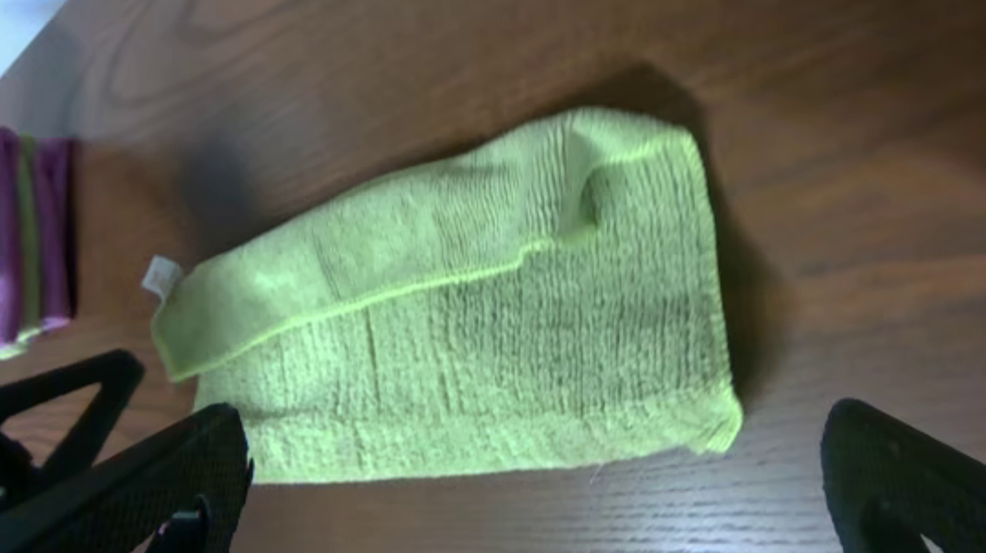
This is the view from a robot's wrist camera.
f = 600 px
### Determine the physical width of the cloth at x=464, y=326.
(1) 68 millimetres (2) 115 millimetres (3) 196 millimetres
2

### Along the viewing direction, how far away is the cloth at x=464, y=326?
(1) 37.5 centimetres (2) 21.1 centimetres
2

